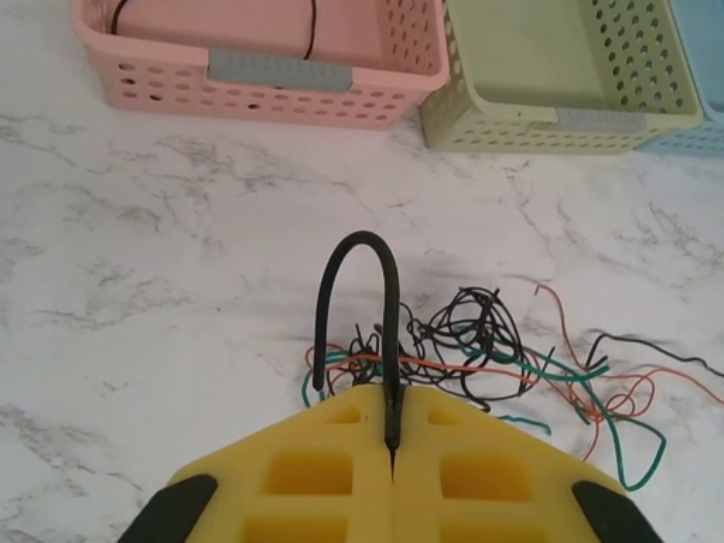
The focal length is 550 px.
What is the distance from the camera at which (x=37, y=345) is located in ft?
1.01

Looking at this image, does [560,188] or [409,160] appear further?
[560,188]

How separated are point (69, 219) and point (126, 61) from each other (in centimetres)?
10.0

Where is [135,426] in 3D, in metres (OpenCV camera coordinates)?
(-0.124, 0.085, 0.311)

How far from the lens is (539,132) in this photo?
0.39 metres

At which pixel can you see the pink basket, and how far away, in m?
(280, 69), 0.306 m

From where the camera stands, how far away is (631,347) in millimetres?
428

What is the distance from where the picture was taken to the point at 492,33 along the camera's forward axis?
46.4cm

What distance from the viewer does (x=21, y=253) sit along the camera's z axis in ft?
1.04

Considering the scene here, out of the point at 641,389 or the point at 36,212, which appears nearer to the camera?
the point at 36,212

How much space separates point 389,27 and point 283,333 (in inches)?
9.50

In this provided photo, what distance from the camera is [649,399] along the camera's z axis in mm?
420

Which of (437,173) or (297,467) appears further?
(437,173)

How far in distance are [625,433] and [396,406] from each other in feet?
1.27

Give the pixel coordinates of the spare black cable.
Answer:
[314,12]

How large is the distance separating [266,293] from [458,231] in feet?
0.49

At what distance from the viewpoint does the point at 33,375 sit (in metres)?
0.30

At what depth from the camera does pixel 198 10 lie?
0.38 m

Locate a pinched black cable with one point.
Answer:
[362, 239]

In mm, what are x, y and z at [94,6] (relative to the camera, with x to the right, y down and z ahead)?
(-150, -149, 308)
